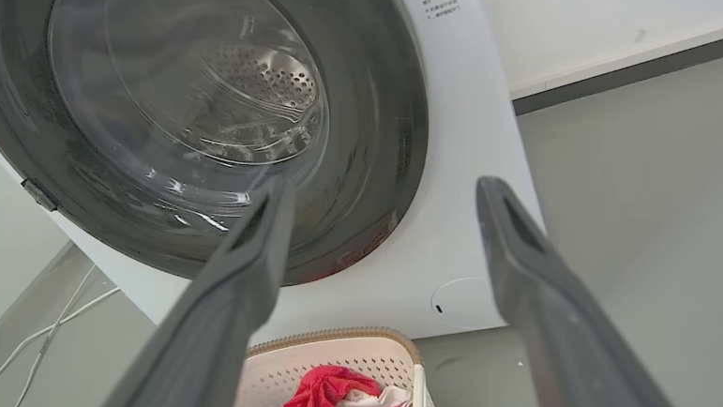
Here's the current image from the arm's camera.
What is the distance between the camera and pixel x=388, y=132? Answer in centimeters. 41.8
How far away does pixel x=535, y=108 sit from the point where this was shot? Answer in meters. 1.074
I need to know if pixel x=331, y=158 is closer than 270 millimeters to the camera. No.
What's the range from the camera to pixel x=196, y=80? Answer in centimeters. 51.5
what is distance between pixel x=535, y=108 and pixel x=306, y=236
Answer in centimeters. 77.3
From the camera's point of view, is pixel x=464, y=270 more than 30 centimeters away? Yes.
